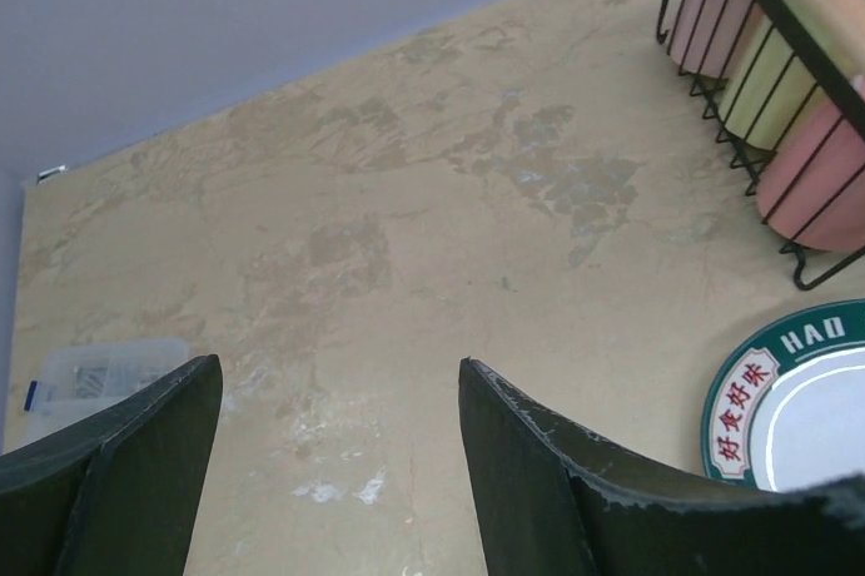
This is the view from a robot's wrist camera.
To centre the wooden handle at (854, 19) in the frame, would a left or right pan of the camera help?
right
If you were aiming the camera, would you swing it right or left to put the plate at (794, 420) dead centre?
right
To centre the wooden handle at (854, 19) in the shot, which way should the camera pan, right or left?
right
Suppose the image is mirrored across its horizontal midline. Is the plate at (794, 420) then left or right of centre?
right
